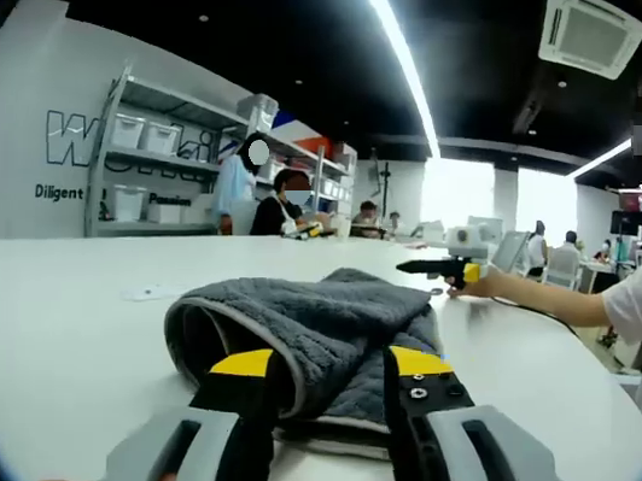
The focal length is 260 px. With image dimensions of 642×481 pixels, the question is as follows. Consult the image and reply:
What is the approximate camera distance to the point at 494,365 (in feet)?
0.642

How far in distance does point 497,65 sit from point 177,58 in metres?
3.770

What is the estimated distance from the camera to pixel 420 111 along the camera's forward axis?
125.09 inches

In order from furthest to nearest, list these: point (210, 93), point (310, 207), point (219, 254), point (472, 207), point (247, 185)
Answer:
point (472, 207)
point (310, 207)
point (210, 93)
point (247, 185)
point (219, 254)

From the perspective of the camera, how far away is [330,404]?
132 mm

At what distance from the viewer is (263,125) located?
2.745 metres

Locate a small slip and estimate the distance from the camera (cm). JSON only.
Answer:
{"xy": [150, 293], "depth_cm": 30.5}

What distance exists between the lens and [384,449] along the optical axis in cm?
10.2

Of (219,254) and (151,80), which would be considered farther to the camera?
(151,80)

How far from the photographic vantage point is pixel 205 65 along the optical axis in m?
2.375

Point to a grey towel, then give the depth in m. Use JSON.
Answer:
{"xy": [313, 311], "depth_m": 0.177}

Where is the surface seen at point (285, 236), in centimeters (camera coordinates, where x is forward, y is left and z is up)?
(139.3, 19.4, 2.0)

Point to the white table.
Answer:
[48, 311]

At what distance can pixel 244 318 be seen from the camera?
0.412ft

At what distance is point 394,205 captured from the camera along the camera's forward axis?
5.925 meters

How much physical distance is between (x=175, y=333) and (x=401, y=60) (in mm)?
2873

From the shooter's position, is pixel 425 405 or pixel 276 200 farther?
pixel 276 200

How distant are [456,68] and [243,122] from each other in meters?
2.691

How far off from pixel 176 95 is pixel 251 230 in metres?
1.409

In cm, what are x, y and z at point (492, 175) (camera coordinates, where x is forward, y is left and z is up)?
(478.1, -393.0, 149.7)
